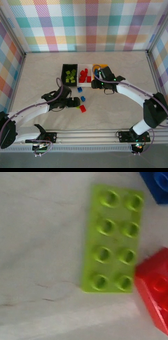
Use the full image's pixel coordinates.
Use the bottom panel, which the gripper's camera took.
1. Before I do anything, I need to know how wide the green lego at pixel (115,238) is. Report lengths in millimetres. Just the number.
32
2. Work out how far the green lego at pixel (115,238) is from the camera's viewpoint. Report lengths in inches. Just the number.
6.3
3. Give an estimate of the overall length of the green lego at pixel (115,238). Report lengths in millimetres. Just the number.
62
